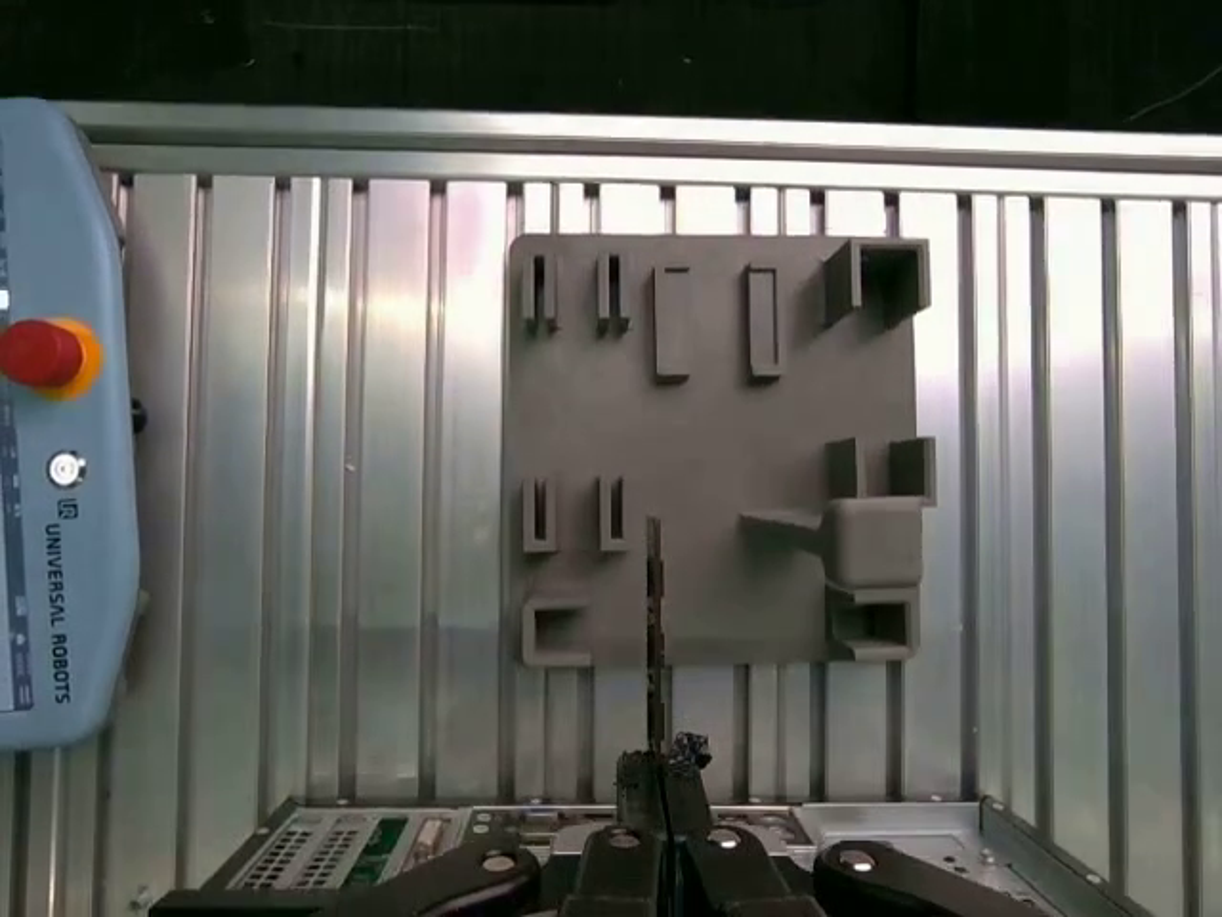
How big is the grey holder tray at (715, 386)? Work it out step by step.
Physical size: about 20.4 cm
Edge pixels: (505, 451), (932, 451)
Apparent size = 932 - 505 = 427 px
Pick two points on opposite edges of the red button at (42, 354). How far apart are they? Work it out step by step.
Physical size: about 2.7 cm
Edge pixels: (42, 321), (42, 386)
Apparent size = 386 - 321 = 65 px
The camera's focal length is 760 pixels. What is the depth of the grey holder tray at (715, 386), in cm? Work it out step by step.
Distance from the camera = focal length * physical size / apparent size = 760 * 20.4 / 427 = 36.3 cm
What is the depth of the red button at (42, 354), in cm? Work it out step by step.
Distance from the camera = focal length * physical size / apparent size = 760 * 2.7 / 65 = 31.6 cm
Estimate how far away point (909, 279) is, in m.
0.362
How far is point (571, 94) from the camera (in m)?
1.204
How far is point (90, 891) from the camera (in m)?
0.363
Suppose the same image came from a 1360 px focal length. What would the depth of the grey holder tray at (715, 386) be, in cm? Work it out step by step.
Distance from the camera = focal length * physical size / apparent size = 1360 * 20.4 / 427 = 65.0 cm
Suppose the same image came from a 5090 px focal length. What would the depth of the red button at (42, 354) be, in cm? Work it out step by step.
Distance from the camera = focal length * physical size / apparent size = 5090 * 2.7 / 65 = 211.4 cm
